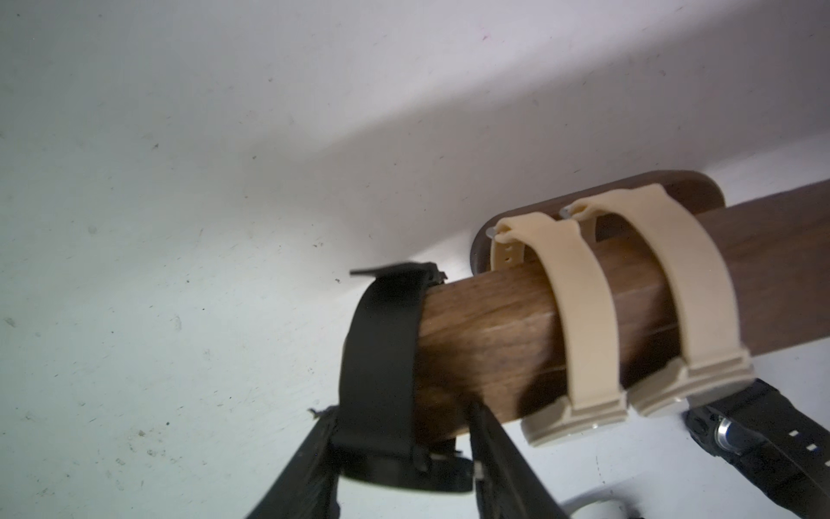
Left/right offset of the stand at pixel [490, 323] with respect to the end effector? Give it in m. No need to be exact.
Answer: right 0.02 metres
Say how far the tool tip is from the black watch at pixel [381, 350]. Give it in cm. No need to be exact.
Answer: 3 centimetres
